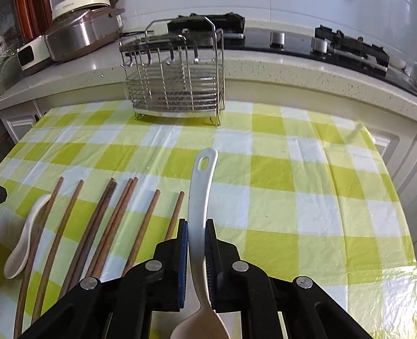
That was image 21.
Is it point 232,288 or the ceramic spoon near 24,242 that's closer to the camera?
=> point 232,288
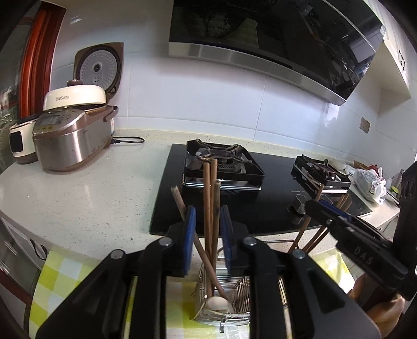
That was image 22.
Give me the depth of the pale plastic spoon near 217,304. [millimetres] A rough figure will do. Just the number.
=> 124
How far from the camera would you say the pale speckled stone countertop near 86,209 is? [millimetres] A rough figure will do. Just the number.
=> 267
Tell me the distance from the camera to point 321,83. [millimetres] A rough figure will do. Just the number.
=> 517
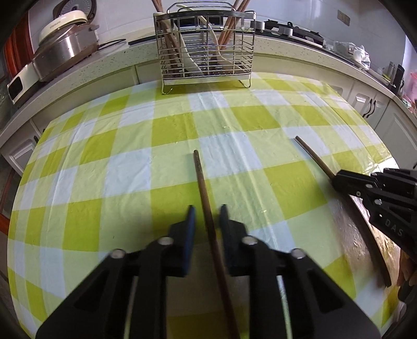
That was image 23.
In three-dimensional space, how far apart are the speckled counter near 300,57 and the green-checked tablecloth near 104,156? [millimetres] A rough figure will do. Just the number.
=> 459
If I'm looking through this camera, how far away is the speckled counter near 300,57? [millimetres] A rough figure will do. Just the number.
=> 275
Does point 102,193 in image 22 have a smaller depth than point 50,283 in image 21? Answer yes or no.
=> No.
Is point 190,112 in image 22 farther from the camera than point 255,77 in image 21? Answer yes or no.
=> Yes.
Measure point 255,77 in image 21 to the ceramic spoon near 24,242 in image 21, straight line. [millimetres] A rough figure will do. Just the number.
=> 444
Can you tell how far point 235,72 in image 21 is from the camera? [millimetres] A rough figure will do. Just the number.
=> 334
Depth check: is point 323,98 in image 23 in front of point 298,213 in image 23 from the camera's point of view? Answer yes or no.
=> No.
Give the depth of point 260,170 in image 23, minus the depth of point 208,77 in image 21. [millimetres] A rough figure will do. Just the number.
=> -136
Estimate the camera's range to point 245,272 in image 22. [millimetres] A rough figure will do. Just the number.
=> 65
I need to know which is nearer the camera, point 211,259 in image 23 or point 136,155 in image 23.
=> point 211,259 in image 23
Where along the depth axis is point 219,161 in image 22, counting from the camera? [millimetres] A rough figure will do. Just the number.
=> 436
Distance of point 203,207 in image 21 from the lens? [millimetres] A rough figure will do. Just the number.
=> 114
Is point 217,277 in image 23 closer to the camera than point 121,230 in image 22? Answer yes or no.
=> Yes.
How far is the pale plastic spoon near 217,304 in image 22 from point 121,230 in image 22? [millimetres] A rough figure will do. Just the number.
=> 209
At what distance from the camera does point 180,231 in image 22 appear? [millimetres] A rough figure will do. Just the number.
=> 91
